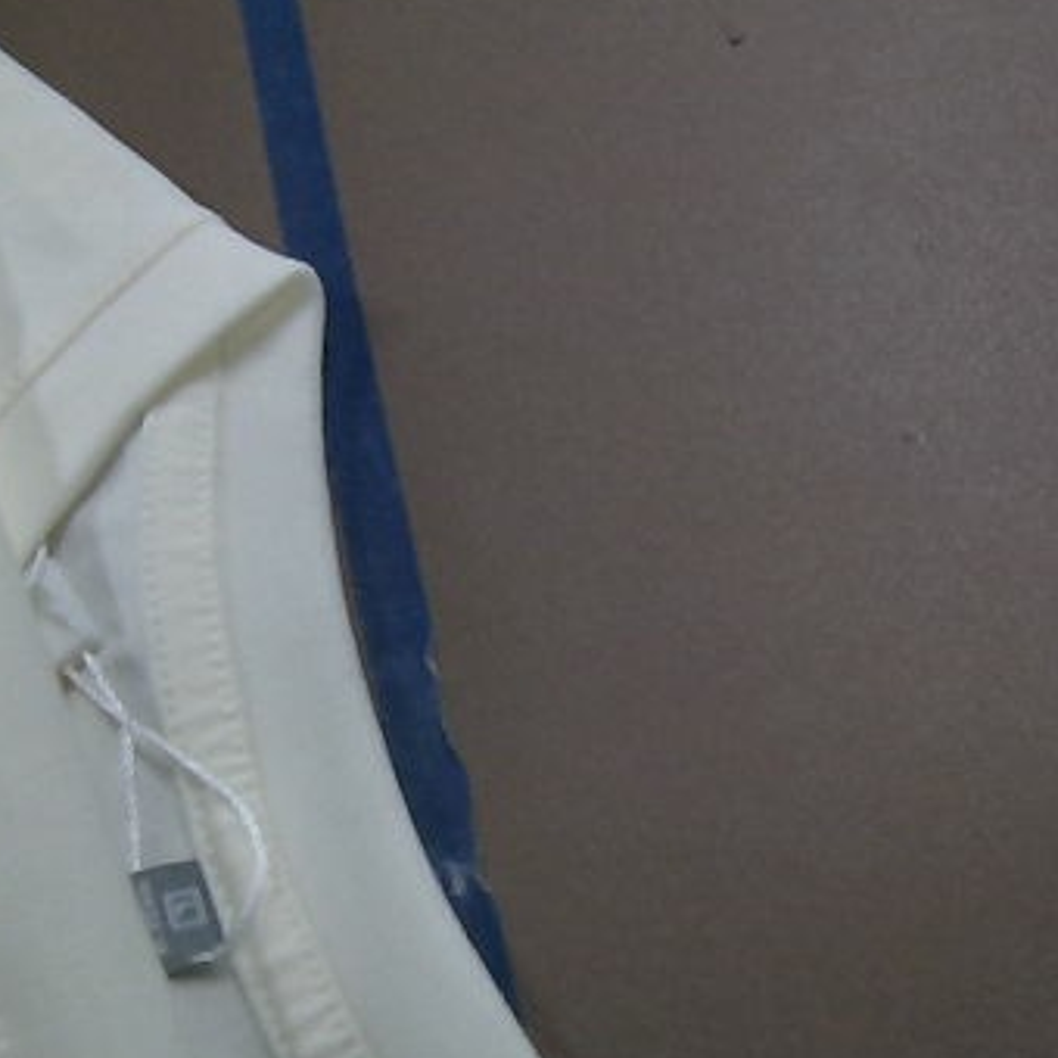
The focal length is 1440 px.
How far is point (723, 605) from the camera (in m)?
0.20
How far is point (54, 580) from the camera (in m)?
0.21
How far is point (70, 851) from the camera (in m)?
0.19
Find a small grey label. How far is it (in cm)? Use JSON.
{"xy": [178, 910], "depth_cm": 19.4}
